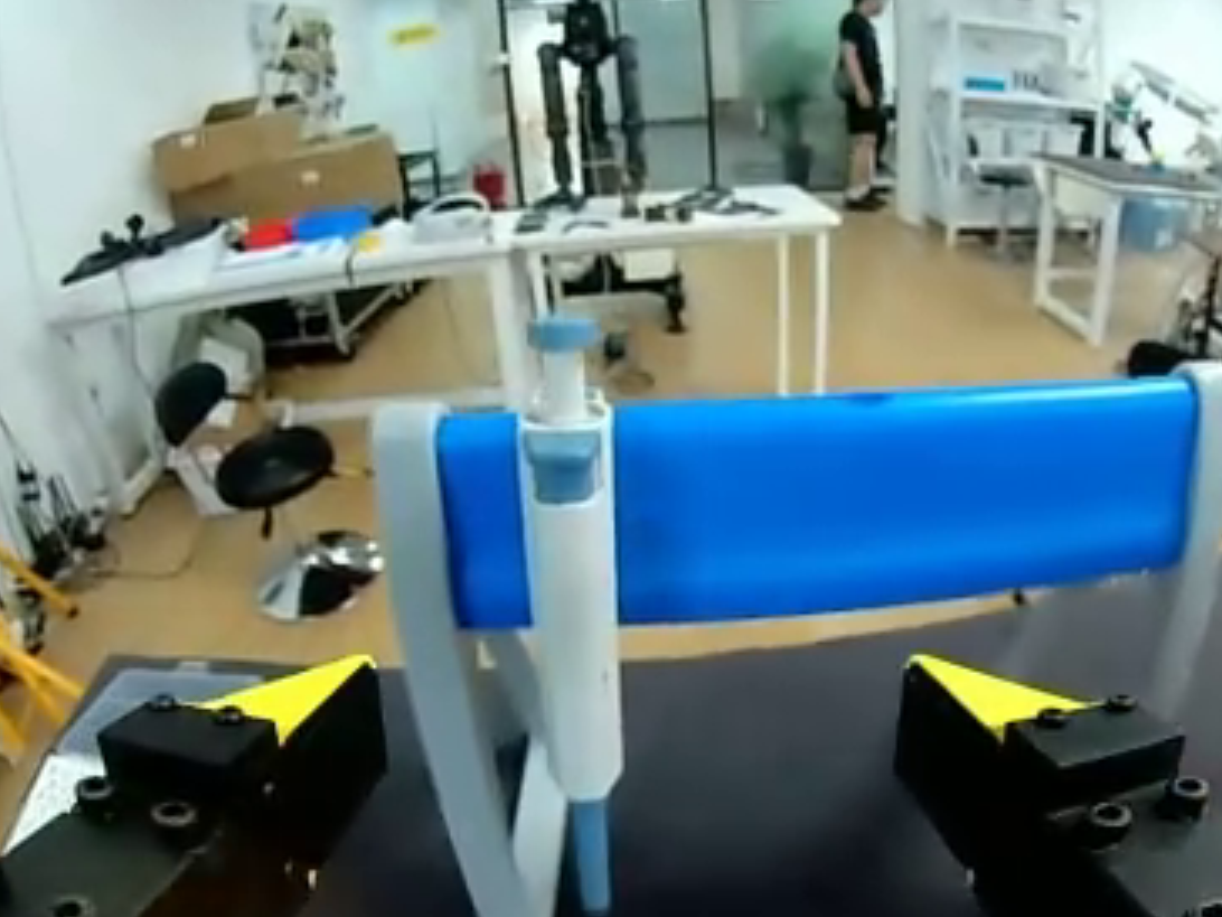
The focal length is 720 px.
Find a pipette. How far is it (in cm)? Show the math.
Pixel: (572, 643)
Edge pixels: (531, 616), (615, 613)
Apparent size = √((615 - 531)² + (616 - 613)²) = 84 px
Real size ≈ 2.3 cm
Distance from the camera = focal length · real size / apparent size = 720 · 2.3 / 84 = 19.7 cm
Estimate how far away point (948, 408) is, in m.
0.203
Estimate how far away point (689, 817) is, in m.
0.351
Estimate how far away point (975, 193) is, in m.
3.935
